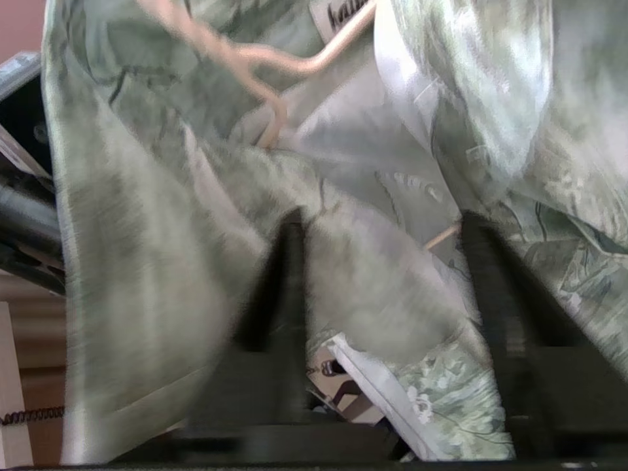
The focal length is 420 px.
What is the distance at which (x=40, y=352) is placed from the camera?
1669mm

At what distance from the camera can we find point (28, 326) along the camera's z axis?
163.2cm

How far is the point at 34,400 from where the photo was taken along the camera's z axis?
1.593 m

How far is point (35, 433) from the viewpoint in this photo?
1213 mm

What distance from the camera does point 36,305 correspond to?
164.3cm
